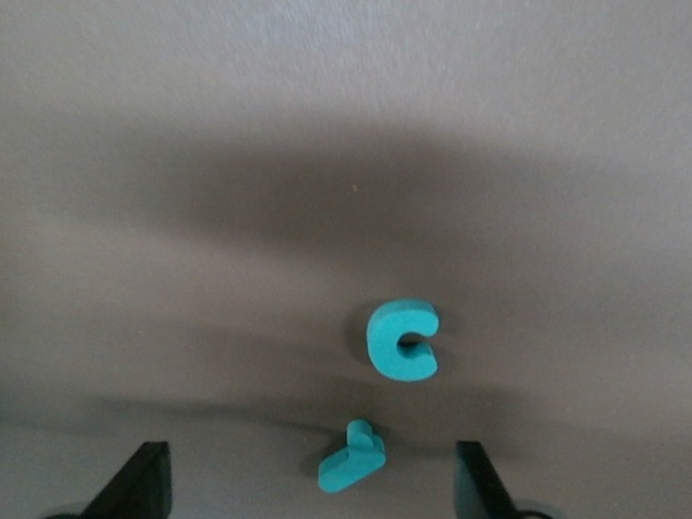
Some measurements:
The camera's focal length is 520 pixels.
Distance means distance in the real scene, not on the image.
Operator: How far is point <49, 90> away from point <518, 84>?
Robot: About 12.8cm
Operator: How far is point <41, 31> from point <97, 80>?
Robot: About 1.8cm
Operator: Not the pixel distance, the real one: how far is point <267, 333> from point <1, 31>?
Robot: About 11.0cm
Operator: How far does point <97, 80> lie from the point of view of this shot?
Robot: About 13.8cm
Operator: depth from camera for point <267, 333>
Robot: About 16.3cm
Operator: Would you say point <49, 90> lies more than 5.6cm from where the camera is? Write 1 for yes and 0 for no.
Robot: 1
